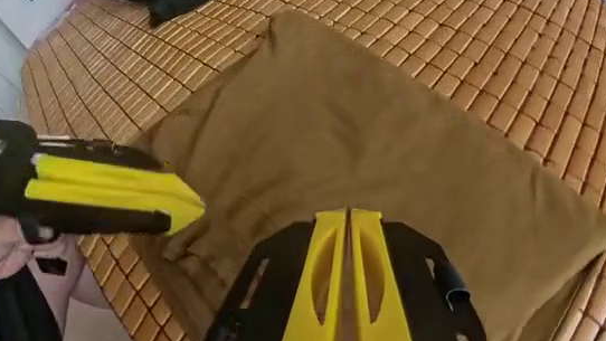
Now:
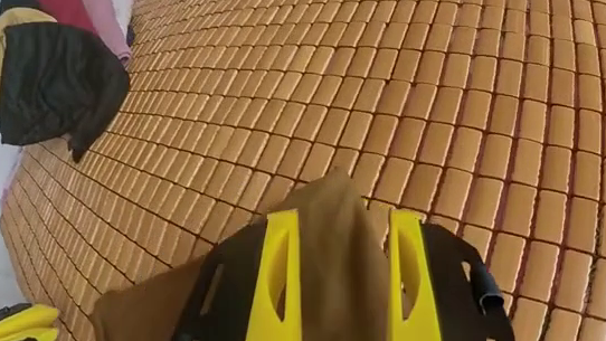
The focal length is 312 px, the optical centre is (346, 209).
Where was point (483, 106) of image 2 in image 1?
[540, 106]
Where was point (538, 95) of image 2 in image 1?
[578, 115]
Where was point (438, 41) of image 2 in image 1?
[519, 52]
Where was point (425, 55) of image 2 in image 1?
[507, 57]
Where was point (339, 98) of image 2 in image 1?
[436, 60]
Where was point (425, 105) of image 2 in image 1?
[500, 90]
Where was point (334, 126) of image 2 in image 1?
[430, 77]
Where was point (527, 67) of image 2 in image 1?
[575, 94]
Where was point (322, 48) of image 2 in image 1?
[429, 20]
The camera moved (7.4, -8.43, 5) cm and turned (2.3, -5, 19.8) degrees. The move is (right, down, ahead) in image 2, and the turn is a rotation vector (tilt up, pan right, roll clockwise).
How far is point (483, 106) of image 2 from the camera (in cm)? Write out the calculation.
In image 1: (540, 106)
Lens distortion: too large to triangulate
Depth by eye ≈ 21.9 cm
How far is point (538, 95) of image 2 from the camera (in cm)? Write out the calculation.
In image 1: (578, 115)
Lens distortion: too large to triangulate
Depth by eye ≈ 20.7 cm
